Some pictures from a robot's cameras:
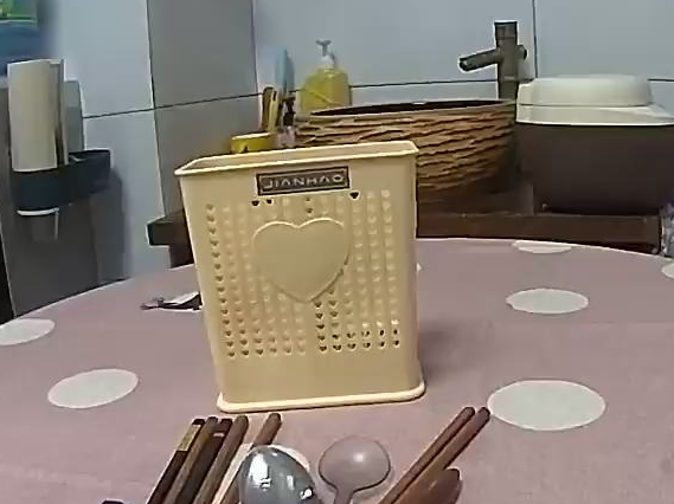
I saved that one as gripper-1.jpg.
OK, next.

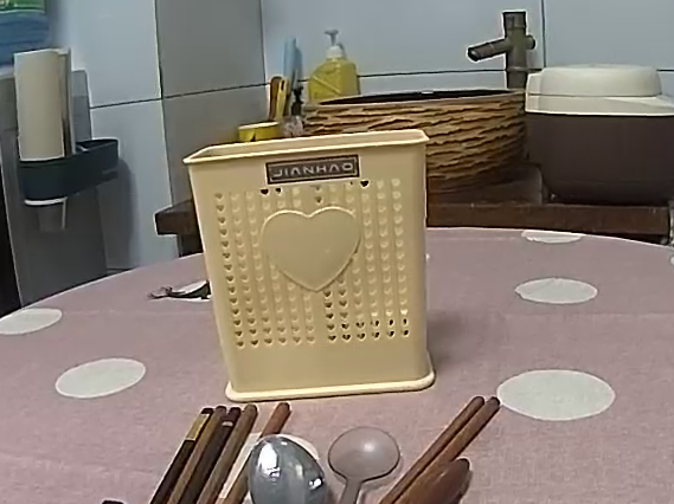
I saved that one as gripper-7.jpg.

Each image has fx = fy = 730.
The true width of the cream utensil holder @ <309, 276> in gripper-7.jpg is thirteen centimetres.
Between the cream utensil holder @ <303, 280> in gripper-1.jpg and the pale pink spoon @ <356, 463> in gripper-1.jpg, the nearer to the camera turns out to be the pale pink spoon.
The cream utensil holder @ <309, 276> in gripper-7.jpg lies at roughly forty-two centimetres from the camera.
